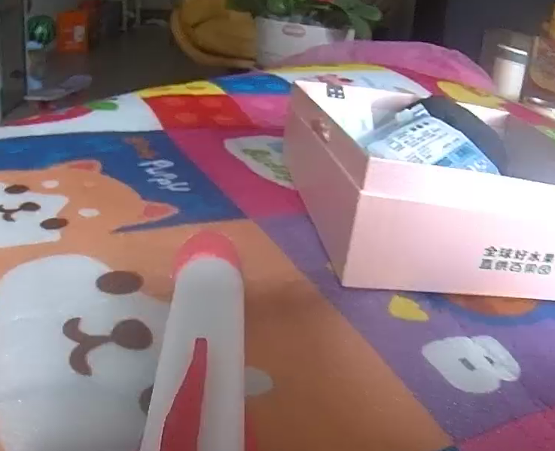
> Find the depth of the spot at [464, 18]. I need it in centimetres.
224.4cm
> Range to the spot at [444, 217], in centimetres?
26.7cm
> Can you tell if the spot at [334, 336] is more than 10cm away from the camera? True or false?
true
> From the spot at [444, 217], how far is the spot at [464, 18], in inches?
90.5in
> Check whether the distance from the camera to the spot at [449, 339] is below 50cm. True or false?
true
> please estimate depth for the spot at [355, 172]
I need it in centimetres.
27.0cm
